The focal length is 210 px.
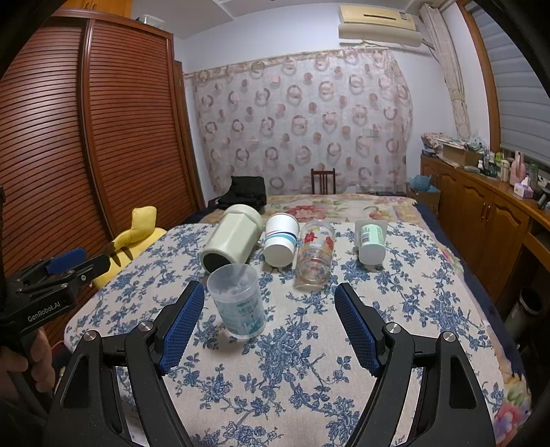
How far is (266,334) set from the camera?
0.240m

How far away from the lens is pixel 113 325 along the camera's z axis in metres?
0.251

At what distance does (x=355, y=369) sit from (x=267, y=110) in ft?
7.203

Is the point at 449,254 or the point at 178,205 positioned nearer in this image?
the point at 449,254

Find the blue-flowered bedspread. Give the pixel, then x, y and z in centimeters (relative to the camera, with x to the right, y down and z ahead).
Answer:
(292,361), at (2.6, 14.7, 19.9)

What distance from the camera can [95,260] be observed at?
0.146 meters

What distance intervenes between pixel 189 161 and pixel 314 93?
4.464 ft

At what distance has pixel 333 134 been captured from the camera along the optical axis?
73.84 inches

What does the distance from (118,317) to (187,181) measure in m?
1.254

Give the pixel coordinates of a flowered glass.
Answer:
(315,256)

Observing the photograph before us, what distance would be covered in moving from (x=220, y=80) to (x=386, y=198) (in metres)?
2.003

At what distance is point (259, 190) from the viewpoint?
4.450 feet

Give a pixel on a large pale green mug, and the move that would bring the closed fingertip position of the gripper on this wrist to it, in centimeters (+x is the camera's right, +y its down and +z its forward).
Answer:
[232, 242], offset (-6.0, -1.3, 20.6)

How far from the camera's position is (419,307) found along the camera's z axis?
0.731 feet

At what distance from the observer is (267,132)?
2015 mm

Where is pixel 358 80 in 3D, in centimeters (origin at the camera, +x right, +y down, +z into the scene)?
(86.4, -142.6, 154.7)

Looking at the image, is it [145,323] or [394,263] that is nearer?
[145,323]

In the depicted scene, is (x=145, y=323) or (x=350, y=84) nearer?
(x=145, y=323)

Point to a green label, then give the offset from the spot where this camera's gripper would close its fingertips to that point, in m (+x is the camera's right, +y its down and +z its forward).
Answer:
[371, 241], offset (0.164, -0.015, 0.184)

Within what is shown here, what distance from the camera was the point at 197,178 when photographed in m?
2.273

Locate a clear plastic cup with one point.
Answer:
(239, 303)

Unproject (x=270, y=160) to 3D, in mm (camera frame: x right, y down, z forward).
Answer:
(14, -706, 2133)
